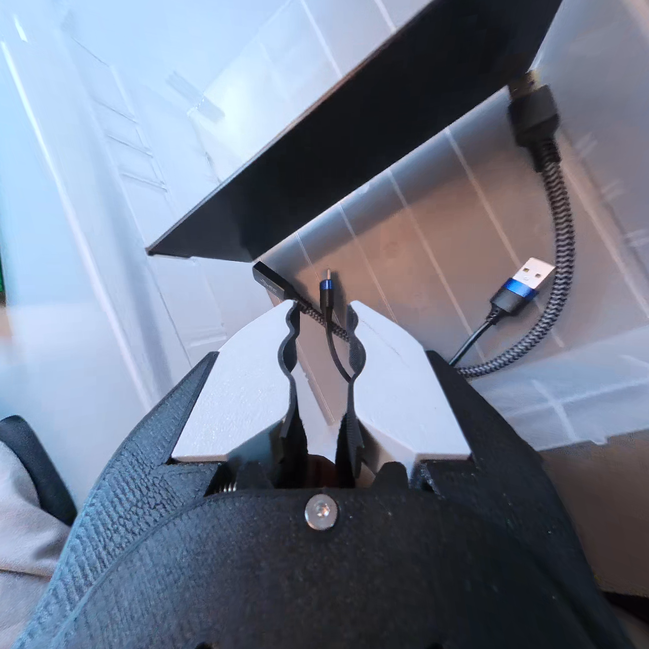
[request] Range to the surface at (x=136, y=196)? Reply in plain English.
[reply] Approximately 0.143 m.
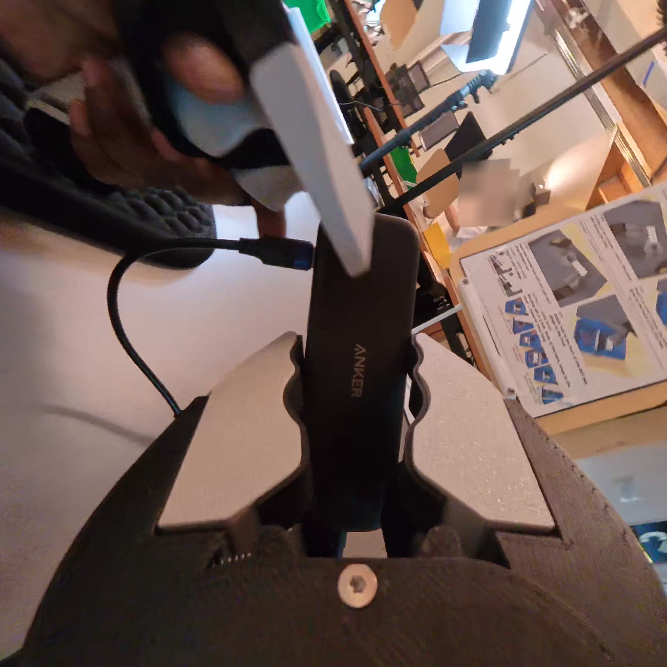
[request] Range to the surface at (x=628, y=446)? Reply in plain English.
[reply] Approximately 3.573 m.
